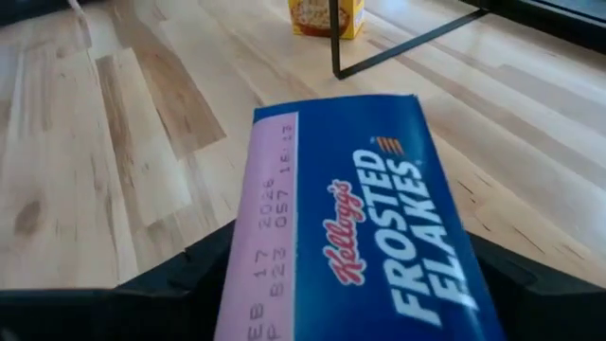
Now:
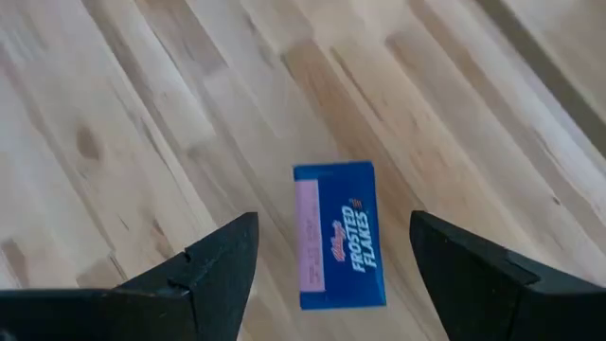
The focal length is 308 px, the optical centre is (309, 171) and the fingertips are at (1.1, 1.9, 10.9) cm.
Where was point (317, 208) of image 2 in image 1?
[293, 158]
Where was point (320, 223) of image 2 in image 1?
[297, 187]
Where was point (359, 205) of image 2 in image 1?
[396, 148]
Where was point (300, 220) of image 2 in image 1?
[251, 184]
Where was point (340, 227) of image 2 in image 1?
[349, 194]
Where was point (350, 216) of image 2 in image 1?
[376, 169]
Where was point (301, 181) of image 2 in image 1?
[265, 119]
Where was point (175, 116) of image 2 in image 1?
[150, 186]
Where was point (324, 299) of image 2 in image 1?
out of view
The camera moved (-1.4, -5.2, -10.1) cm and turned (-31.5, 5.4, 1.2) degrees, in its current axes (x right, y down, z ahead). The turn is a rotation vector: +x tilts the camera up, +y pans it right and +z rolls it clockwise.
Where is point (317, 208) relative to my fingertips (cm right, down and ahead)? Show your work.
In image 1: (293, 158)
Lens distortion: small
With the camera's turn undone = (293, 158) rotated by (31.5, -5.4, -1.2) degrees = (254, -37)
Disparity in y = -37 − 208 = -245 px
Pixels from centre = -37 − 171 = -208 px
Depth = (focal length × move down − pixels from centre × move ahead) / disparity = (308 × (-5.2) − (-208) × (-10.1)) / (-245) = (-1601.6 − 2100.8) / (-245) = -3702.4 / (-245) = 15.1 cm
Right of the camera = (x − centre x) × depth / focal length = (317 − 309) × 15.1 / 308 = 0.4 cm
Down from the camera = (y − centre y) × depth / focal length = (208 − 171) × 15.1 / 308 = 1.8 cm
From the fingertips = (right, down, depth) − fingertips = (0.4, 1.8, 15.1) − (1.1, 1.9, 10.9) = (-0.7, -0.1, 4.2) cm
Between the fingers? no
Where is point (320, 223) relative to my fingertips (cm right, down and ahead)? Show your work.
In image 1: (297, 187)
Lens distortion: small
With the camera's turn undone = (297, 187) rotated by (31.5, -5.4, -1.2) degrees = (262, 3)
Disparity in y = 3 − 223 = -220 px
Pixels from centre = 3 − 171 = -168 px
Depth = (focal length × move down − pixels from centre × move ahead) / disparity = (308 × (-5.2) − (-168) × (-10.1)) / (-220) = (-1601.6 − 1696.8) / (-220) = -3298.4 / (-220) = 15.0 cm
Right of the camera = (x − centre x) × depth / focal length = (320 − 309) × 15.0 / 308 = 0.5 cm
Down from the camera = (y − centre y) × depth / focal length = (223 − 171) × 15.0 / 308 = 2.5 cm
From the fingertips = (right, down, depth) − fingertips = (0.5, 2.5, 15.0) − (1.1, 1.9, 10.9) = (-0.6, 0.6, 4.1) cm
Between the fingers? no
